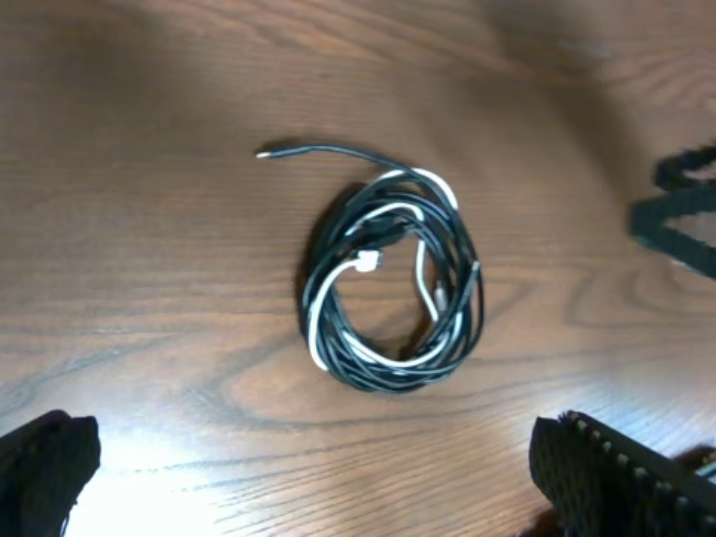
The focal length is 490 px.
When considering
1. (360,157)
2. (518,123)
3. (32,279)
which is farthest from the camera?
(518,123)

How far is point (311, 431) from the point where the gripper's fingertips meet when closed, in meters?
0.229

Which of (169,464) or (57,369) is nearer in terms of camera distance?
(57,369)

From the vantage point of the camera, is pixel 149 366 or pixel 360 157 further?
pixel 360 157

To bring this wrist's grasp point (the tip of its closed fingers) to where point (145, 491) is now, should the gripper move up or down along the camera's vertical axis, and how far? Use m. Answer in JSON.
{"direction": "down", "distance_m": 0.089}

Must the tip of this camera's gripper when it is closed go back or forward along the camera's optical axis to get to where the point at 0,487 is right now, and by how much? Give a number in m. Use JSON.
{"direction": "back", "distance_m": 0.026}

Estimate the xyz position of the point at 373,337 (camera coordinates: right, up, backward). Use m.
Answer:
(0.010, -0.048, -0.342)

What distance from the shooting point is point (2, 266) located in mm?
227

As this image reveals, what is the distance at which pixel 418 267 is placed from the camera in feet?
1.202

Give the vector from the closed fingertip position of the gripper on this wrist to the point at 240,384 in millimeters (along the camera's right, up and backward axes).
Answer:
(-62, -36, -194)

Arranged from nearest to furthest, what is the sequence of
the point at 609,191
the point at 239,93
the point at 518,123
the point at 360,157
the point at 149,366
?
1. the point at 149,366
2. the point at 239,93
3. the point at 360,157
4. the point at 518,123
5. the point at 609,191

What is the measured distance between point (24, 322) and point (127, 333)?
5.0 cm

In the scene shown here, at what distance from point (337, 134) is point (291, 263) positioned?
98 millimetres

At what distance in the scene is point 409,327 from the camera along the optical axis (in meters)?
0.359

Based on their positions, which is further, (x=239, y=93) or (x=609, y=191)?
(x=609, y=191)

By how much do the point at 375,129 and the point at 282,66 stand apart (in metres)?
0.079

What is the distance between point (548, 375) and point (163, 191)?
351 mm

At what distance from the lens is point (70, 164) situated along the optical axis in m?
0.246

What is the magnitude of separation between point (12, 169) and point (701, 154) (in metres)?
0.367

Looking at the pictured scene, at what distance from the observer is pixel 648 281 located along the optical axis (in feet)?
1.737

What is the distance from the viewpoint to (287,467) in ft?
0.986

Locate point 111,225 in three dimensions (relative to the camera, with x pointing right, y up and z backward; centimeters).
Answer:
(-13.5, 2.3, -25.5)

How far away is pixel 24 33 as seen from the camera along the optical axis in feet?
0.783

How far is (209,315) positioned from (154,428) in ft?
0.228

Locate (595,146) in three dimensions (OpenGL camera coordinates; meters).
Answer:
(0.234, 0.120, -0.498)

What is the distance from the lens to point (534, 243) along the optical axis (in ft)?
1.440

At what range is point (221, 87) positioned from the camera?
295 millimetres
